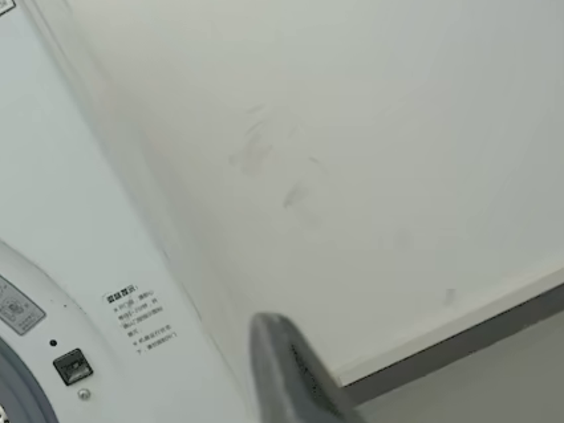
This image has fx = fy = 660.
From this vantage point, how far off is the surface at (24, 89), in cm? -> 38.3 centimeters.
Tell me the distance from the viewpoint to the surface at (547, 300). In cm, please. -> 115.9 centimeters.
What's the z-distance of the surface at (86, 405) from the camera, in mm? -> 448 millimeters.
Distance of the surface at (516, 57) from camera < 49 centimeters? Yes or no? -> No.
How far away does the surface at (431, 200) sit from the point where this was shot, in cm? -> 110.7 centimeters.
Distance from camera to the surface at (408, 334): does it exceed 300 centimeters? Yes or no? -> No.
